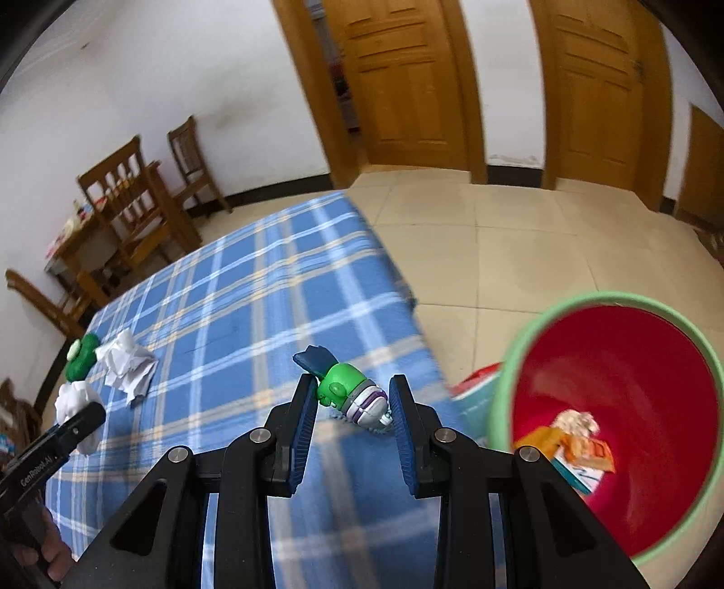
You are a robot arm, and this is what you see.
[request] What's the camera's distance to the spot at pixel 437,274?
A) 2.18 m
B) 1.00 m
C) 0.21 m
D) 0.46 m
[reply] B) 1.00 m
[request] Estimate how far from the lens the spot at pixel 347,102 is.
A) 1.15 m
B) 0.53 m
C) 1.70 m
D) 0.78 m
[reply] C) 1.70 m
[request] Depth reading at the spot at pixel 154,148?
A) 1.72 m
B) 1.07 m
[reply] A) 1.72 m
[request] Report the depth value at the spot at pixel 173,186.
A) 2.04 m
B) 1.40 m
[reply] A) 2.04 m
